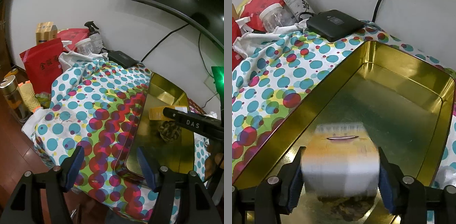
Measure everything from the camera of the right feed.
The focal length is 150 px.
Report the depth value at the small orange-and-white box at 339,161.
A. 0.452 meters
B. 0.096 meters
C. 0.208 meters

B

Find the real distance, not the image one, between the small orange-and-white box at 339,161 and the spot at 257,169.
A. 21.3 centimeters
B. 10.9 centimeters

B

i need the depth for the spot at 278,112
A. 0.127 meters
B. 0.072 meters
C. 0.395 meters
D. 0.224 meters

D

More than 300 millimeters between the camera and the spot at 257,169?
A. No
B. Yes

A

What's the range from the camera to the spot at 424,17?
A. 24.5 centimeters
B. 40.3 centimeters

A

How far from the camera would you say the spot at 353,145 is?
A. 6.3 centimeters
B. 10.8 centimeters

B

